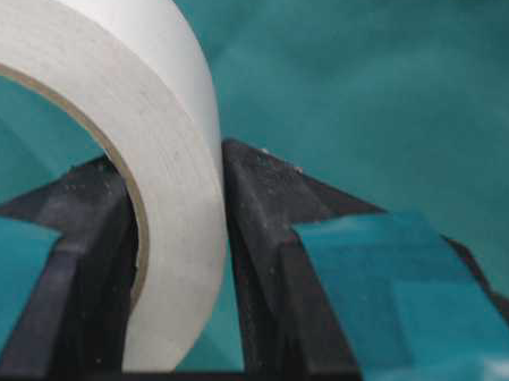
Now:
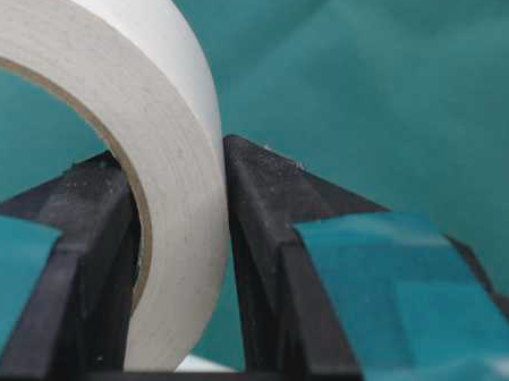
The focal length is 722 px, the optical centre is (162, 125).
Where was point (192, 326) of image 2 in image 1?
moved
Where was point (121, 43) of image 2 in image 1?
moved
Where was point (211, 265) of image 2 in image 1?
moved
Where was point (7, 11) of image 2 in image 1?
moved
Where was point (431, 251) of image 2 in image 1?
on the gripper
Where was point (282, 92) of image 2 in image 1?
hidden
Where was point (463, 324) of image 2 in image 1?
on the gripper
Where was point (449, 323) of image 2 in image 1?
on the gripper
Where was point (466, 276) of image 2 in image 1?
on the gripper
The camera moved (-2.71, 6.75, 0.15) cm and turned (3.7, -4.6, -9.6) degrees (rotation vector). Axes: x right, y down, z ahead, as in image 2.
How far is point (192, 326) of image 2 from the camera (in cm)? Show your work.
Same point in image 1: it moved, so can't triangulate
Depth by eye ≈ 13.8 cm
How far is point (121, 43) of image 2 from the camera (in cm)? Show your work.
Same point in image 1: it moved, so can't triangulate
Depth by eye ≈ 11.2 cm
